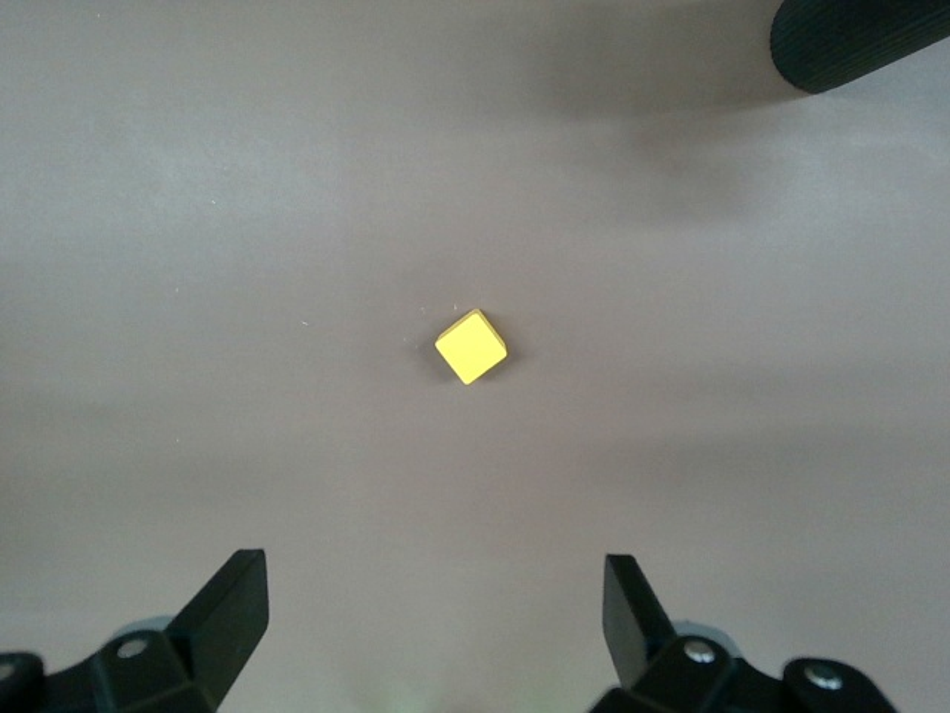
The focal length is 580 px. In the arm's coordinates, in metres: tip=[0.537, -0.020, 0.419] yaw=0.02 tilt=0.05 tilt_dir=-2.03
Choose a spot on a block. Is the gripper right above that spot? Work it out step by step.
Block: at (469, 345)
Spot straight below the gripper: (472, 358)
Error right in the picture ≈ -0.002 m
Error up in the picture ≈ 0.013 m
Picture right, in the arm's axes = (cos(yaw), sin(yaw)) = (cos(0.02), sin(0.02)) = (1.000, 0.020)
Picture up, in the arm's axes = (-sin(yaw), cos(yaw)) = (-0.020, 1.000)
Move = error right × picture right + error up × picture up = -0.002 × (1.000, 0.020) + 0.013 × (-0.020, 1.000) = (-0.002, 0.013) m
Target = tip + move = (0.537, -0.020) + (-0.002, 0.013) = (0.535, -0.007) m
Length of the move = √((-0.002)² + 0.013²) = 0.013 m
Lined up (within 0.02 m)? 0.013 < 0.02, so yes
